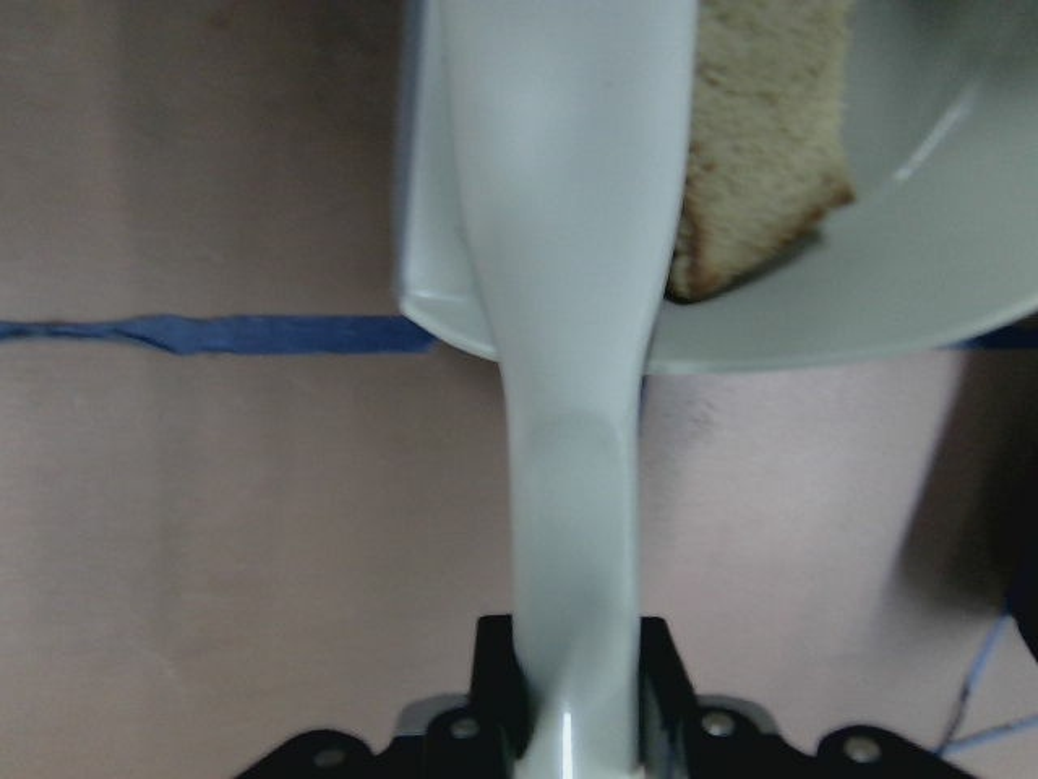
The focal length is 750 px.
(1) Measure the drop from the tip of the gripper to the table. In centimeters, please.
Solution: The drop is 7.1 cm.
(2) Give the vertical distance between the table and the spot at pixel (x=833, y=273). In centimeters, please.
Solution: Its height is 3.3 cm.
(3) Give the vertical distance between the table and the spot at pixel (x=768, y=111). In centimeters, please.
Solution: Its height is 2.5 cm.
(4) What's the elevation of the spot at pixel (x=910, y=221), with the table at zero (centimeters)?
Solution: It's 3.0 cm up.
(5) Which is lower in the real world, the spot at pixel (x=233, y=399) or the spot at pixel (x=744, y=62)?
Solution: The spot at pixel (x=233, y=399) is lower.
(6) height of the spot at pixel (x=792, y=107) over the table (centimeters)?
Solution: It's 2.5 cm up.
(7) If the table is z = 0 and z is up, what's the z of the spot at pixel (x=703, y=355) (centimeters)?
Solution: Its height is 3.9 cm.
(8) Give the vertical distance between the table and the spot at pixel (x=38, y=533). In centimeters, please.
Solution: It's 0.0 cm up.
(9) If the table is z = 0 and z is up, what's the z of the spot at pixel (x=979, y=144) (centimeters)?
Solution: It's 2.5 cm up.
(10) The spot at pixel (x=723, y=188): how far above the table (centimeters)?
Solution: It's 2.5 cm up.
